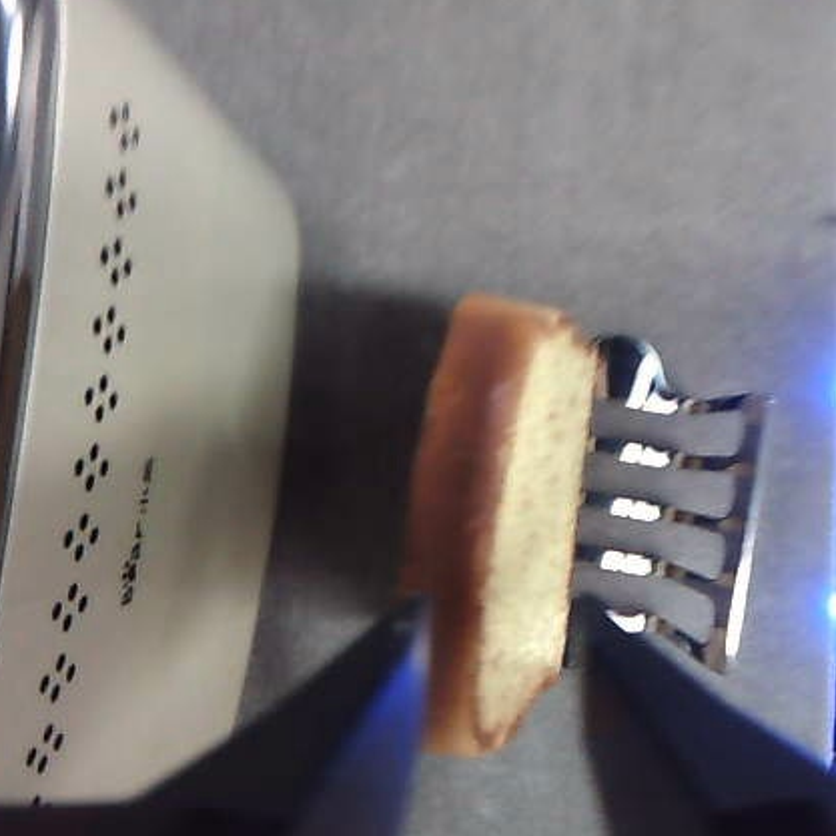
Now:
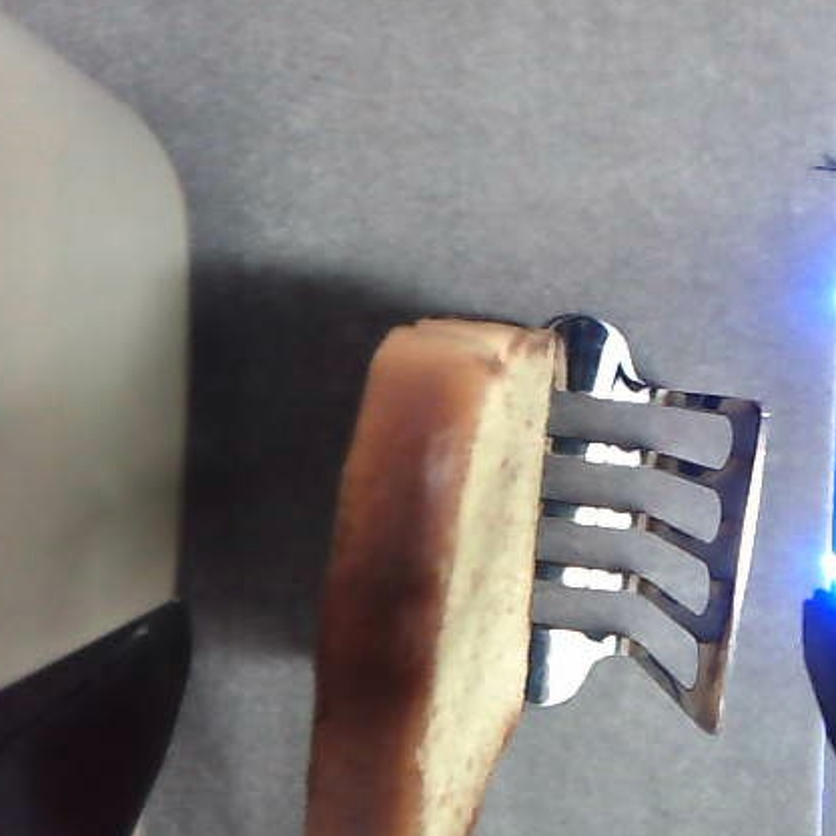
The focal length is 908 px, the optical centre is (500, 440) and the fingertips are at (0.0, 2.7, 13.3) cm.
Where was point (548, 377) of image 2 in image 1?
[590, 380]
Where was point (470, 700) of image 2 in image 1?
[521, 617]
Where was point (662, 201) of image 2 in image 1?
[691, 244]
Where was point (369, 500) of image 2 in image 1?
[449, 403]
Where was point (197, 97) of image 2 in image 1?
[310, 152]
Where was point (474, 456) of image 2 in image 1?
[528, 387]
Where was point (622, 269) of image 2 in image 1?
[656, 299]
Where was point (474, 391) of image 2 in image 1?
[529, 340]
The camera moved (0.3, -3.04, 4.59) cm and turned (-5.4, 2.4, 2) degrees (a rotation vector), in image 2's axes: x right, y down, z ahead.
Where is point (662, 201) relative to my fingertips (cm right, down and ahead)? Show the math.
Match in image 1: (691, 244)
Lens distortion: small
Corrected for the turn = (691, 244) rotated by (5.4, -2.4, -2) degrees = (647, 148)
Parallax in y = 148 - 201 = -53 px
Pixels from centre = 148 - 440 = -292 px
Depth = (focal length * move down - pixels from centre * move ahead) / parallax = (908 * (-3.04) - (-292) * 4.59) / (-53) = (-2760.32 - (-1340.28)) / (-53) = -1420.04 / (-53) = 26.8 cm
Right of the camera = (x - centre x) * depth / focal length = (662 - 500) * 26.8 / 908 = 4.8 cm
Down from the camera = (y - centre y) * depth / focal length = (201 - 440) * 26.8 / 908 = -7.1 cm
Offset = (right, down, depth) - fingertips = (4.8, -7.1, 26.8) - (0.0, 2.7, 13.3) = (4.8, -9.8, 13.5) cm
Between the fingers? no
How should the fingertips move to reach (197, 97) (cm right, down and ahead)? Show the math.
Match in image 1: (310, 152)
Lens distortion: small
Corrected for the turn = (310, 152) rotated by (5.4, -2.4, -2) degrees = (250, 59)
Parallax in x = 250 - 197 = 53 px
Pixels from centre = 250 - 500 = -250 px
Depth = (focal length * move right - pixels from centre * move ahead) / parallax = (908 * 0.3 - (-250) * 4.59) / 53 = (272.4 - (-1147.5)) / 53 = 1419.9 / 53 = 26.8 cm
Right of the camera = (x - centre x) * depth / focal length = (197 - 500) * 26.8 / 908 = -8.9 cm
Down from the camera = (y - centre y) * depth / focal length = (97 - 440) * 26.8 / 908 = -10.1 cm
Offset = (right, down, depth) - fingertips = (-8.9, -10.1, 26.8) - (0.0, 2.7, 13.3) = (-8.9, -12.8, 13.5) cm
Between the fingers? no
